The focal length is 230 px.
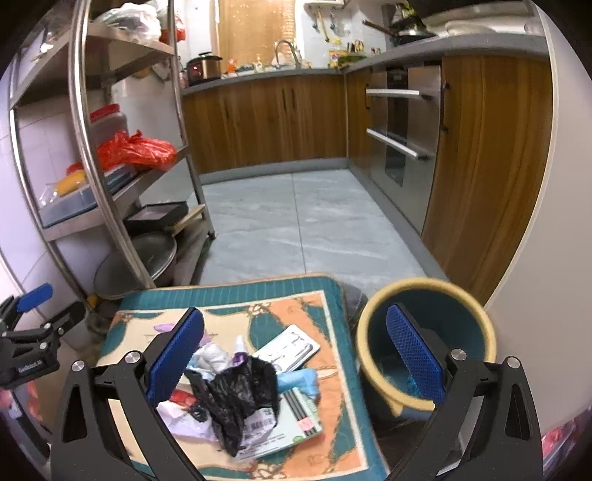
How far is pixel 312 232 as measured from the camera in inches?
40.67

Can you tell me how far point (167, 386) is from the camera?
63mm

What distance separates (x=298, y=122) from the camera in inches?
57.26

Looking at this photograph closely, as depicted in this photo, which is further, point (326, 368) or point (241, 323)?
point (241, 323)

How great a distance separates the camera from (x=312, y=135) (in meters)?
1.518

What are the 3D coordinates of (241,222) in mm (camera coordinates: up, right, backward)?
(117, -286, -1160)

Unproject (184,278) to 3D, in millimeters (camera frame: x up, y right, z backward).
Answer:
(-111, -369, -680)

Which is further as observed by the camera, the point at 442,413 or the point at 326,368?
the point at 326,368

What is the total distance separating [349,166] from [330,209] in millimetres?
634

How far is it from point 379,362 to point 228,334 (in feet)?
1.151

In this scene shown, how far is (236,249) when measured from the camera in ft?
3.209

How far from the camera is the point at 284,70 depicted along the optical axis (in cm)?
119.6

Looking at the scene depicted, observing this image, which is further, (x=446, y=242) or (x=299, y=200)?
(x=299, y=200)

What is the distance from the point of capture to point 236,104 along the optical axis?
1338 millimetres

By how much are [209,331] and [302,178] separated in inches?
54.49

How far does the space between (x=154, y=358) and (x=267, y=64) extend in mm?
2238

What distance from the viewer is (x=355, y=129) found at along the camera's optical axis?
132.2cm

